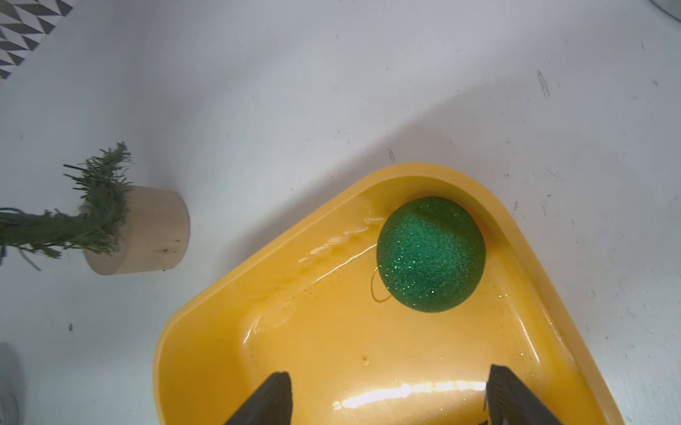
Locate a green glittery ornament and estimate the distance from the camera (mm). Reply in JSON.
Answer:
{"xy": [431, 254], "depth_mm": 130}

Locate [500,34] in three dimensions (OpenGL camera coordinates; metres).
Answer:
(0.102, 0.105, -0.171)

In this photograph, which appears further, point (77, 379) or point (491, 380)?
point (77, 379)

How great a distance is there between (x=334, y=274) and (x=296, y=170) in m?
0.086

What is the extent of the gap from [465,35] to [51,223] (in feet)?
0.998

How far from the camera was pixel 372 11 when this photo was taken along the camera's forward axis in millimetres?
214

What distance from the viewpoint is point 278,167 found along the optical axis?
0.239 m

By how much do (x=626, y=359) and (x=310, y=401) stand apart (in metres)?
0.200

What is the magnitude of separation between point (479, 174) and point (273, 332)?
0.622 feet

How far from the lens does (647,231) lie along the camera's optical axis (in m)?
0.130

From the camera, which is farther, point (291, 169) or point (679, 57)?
point (291, 169)

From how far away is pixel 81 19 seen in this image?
396mm

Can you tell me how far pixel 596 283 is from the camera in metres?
0.138

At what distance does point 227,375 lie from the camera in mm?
216

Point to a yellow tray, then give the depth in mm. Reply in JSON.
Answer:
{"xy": [341, 335], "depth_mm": 198}

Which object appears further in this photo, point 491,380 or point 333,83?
point 333,83

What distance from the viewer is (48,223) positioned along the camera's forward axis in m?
0.207

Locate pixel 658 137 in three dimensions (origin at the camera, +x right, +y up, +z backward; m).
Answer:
(0.168, 0.038, -0.132)

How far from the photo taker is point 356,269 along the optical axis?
197mm
